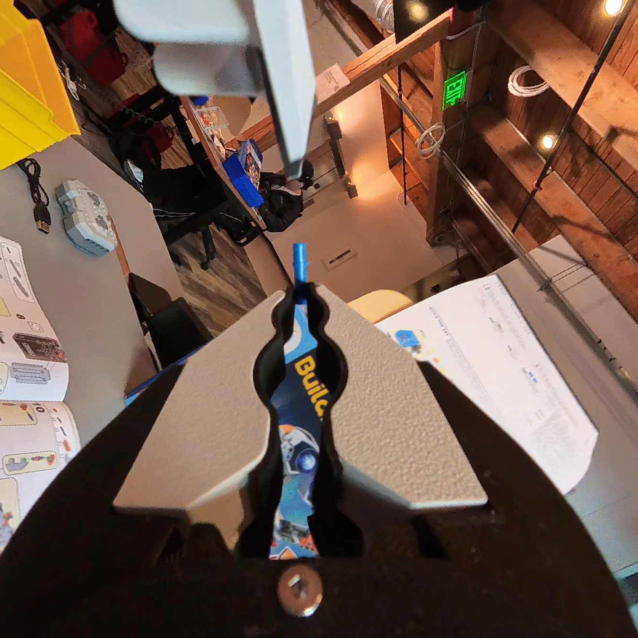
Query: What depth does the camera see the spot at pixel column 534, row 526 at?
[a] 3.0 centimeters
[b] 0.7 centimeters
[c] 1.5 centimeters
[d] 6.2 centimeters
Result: d
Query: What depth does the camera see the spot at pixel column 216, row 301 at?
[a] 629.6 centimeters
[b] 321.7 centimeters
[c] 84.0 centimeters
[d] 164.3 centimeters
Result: b
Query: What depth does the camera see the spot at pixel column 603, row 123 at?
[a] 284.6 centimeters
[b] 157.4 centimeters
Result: a
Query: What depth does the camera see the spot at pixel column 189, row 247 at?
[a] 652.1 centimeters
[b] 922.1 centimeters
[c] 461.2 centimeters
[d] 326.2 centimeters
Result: d
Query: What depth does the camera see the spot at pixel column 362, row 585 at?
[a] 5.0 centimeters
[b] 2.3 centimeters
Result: a
